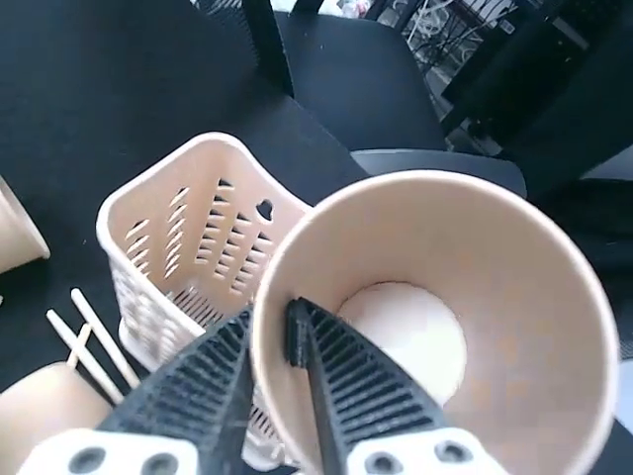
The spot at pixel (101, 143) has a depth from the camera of 350 mm.
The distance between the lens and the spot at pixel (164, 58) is 400 mm.
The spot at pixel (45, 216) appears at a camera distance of 315 mm.
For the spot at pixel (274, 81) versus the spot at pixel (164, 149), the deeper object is the spot at pixel (274, 81).
